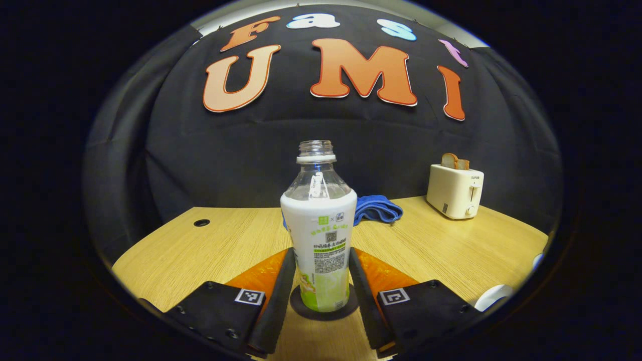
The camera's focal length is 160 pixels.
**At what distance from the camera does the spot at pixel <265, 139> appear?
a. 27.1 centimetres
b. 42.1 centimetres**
b

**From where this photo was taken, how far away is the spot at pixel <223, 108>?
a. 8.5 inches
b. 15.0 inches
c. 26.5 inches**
b

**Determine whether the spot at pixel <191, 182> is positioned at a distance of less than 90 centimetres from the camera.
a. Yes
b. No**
a

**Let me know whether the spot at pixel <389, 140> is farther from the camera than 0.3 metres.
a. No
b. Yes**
b

